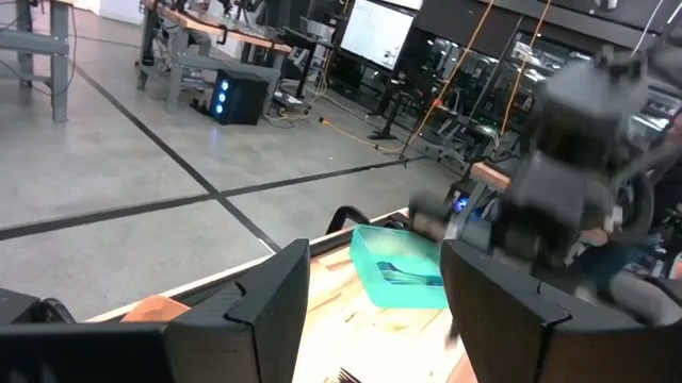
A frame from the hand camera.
Measured in 3D, the distance from the point at (320, 295) to the point at (172, 16) is 2.9 m.
The point at (327, 285) and the point at (546, 38) sit about 4.4 m from each other.
Straight-line distance, the point at (196, 33) to the point at (118, 260): 2.4 m.
The range from the camera to the point at (327, 285) is 0.6 m.
